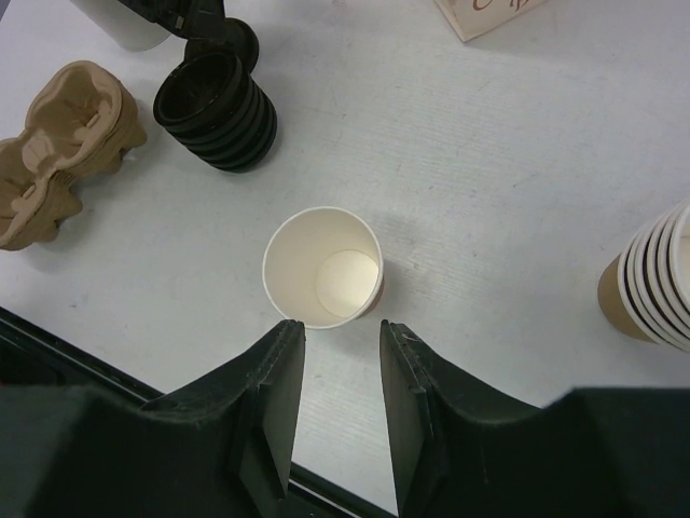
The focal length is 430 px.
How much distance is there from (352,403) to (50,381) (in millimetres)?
324

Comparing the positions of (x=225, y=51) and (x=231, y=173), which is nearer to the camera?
(x=225, y=51)

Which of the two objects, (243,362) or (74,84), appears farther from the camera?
(74,84)

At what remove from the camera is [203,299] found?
16.42 inches

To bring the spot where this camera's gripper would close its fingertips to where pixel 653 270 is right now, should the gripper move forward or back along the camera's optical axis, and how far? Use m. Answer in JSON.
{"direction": "forward", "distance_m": 0.059}

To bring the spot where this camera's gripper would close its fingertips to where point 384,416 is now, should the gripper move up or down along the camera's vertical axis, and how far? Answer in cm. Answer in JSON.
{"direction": "down", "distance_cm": 11.3}

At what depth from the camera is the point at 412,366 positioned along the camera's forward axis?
0.321 feet

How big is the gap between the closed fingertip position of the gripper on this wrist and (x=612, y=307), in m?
0.235

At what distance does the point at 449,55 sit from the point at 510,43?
56 millimetres

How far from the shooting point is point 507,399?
0.261 feet

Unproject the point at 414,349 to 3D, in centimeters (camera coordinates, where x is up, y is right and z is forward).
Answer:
(-2.4, 1.9, 11.2)

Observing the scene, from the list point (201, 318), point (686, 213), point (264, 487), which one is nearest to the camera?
point (264, 487)

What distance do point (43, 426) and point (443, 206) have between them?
14.38 inches

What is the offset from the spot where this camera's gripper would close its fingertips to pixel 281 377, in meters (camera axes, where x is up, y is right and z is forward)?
(-0.011, -0.012, -0.043)

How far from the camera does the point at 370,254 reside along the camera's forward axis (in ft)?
1.222

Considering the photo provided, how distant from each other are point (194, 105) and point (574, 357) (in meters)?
0.384

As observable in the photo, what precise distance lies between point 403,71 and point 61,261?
0.423 metres

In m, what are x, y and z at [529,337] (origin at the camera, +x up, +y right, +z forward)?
(-0.063, 0.148, 0.335)

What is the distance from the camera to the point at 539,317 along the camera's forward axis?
1.103ft

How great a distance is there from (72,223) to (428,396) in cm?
51.8

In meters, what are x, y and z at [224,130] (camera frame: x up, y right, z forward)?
(0.108, -0.100, 0.358)

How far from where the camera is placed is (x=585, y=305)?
0.329 metres

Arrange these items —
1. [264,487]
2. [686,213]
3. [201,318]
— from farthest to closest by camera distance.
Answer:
[201,318] → [686,213] → [264,487]

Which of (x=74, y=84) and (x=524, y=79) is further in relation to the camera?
(x=74, y=84)

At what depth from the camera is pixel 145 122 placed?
481 mm

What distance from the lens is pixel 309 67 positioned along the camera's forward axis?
439mm

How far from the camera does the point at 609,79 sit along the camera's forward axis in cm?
35.9
